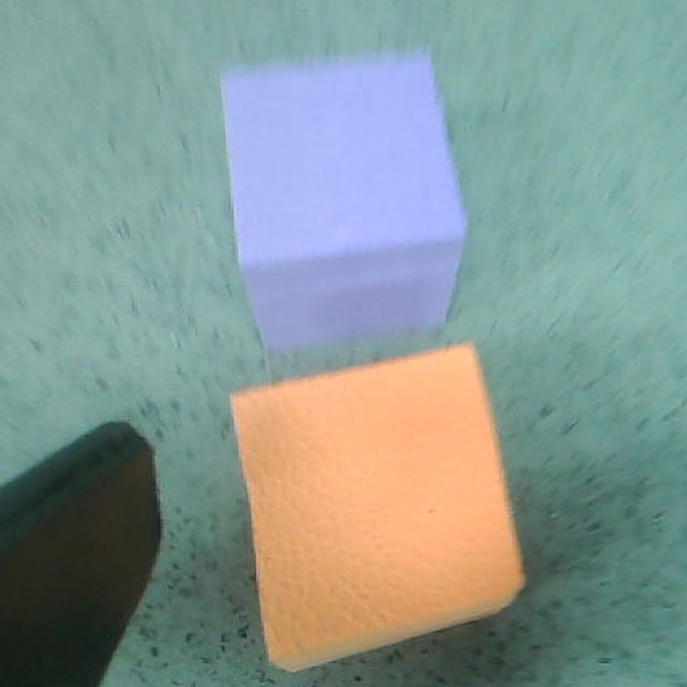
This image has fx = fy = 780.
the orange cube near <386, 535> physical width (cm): 6
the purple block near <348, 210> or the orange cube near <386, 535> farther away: purple block
